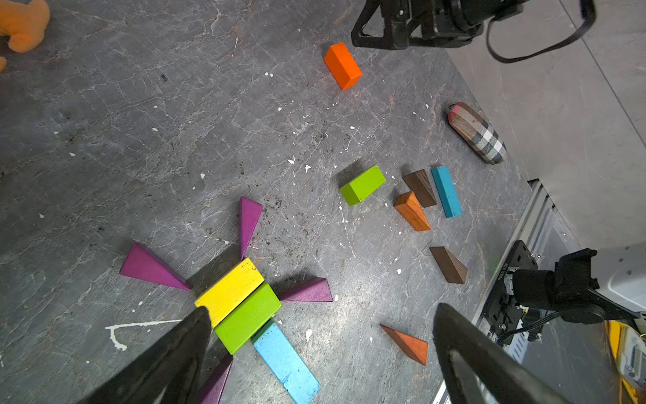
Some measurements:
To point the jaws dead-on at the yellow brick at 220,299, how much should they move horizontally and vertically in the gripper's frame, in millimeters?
96 mm to the left / 93 mm down

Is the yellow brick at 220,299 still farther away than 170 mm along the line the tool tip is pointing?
no

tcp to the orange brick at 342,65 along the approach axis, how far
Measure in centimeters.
~34.0 cm

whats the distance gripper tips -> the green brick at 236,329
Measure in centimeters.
~16.1 cm

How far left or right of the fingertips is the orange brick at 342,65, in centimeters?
3.2 cm to the right

